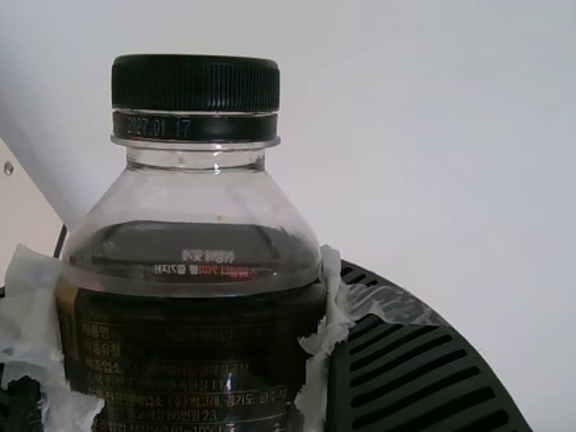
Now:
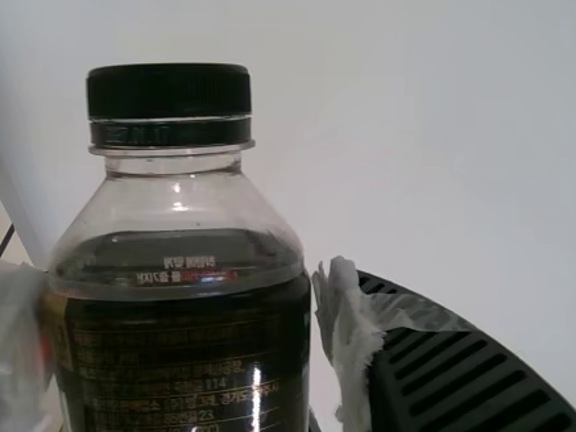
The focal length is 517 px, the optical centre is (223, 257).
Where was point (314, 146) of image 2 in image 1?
[356, 94]
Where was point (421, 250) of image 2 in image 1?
[490, 185]
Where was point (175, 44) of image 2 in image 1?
[193, 15]
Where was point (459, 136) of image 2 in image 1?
[515, 50]
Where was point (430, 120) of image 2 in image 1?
[479, 39]
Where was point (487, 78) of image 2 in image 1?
out of view
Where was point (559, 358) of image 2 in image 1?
out of view
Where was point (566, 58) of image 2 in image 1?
out of view
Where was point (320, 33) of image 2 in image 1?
out of view
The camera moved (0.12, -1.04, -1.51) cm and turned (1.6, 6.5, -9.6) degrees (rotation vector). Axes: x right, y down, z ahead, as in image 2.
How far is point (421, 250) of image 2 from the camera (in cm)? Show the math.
Same point in image 1: (490, 185)
Lens distortion: small
Corrected for the turn = (490, 185) rotated by (-1.6, -6.5, 9.6) degrees = (426, 241)
Parallax in y = 241 - 250 = -9 px, too small to triangulate
Estimated depth ≈ 58.4 cm
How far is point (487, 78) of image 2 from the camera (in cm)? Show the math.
Same point in image 1: out of view, so can't triangulate
Estimated depth ≈ 42.1 cm
